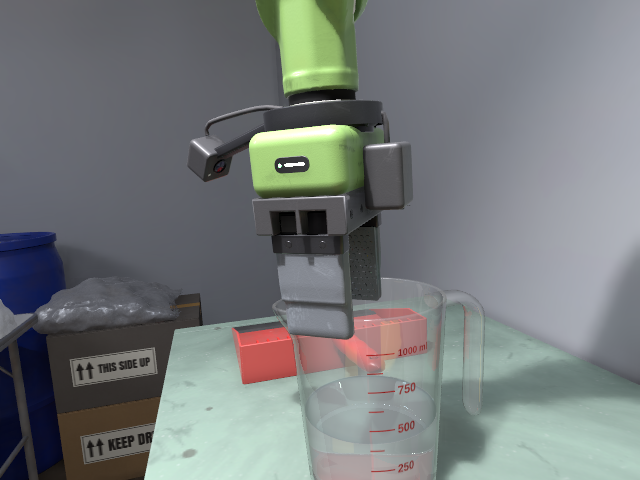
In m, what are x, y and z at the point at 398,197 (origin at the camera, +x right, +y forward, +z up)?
(0.042, 0.226, 0.023)

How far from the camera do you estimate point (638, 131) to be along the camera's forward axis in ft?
1.416

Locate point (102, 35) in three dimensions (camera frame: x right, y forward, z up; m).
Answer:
(-1.040, 2.025, 0.978)

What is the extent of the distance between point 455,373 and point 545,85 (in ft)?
1.246

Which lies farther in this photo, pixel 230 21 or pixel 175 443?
pixel 230 21

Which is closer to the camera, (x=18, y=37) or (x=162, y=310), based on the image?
(x=162, y=310)

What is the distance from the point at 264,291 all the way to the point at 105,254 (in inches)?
32.92

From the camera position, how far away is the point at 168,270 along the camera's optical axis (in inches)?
87.71

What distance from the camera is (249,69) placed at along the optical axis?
2.220 m

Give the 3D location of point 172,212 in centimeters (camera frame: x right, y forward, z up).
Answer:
(-76.6, 220.0, 14.3)

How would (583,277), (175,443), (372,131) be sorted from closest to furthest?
1. (372,131)
2. (175,443)
3. (583,277)

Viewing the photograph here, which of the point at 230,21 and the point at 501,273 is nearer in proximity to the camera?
the point at 501,273

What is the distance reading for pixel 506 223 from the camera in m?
0.633

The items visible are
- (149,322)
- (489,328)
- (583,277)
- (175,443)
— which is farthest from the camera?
(149,322)

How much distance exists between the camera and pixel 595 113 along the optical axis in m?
0.476

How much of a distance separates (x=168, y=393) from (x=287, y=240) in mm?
354

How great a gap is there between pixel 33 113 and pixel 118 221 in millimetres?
617

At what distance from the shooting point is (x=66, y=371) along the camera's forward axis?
1514 mm

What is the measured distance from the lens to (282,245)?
231 millimetres

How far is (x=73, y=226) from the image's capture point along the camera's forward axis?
2086 mm

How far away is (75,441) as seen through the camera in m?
1.549

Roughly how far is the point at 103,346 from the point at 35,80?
132.7cm

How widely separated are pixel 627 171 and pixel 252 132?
407 millimetres
